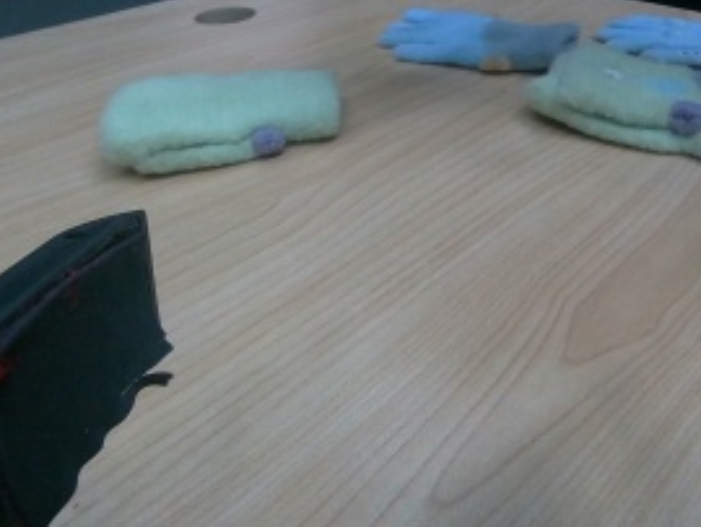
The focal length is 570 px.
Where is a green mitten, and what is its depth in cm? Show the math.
Position in the image: (183, 120)
Endpoints: (99, 128), (338, 115)
Apparent size = √((338 − 99)² + (128 − 115)²) = 239 px
Actual size ≈ 10.7 cm
Depth = focal length × actual size ÷ apparent size = 570 × 10.7 ÷ 239 = 25.5 cm
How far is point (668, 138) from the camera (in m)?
0.259
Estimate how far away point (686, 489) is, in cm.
13.3
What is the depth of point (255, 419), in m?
0.152
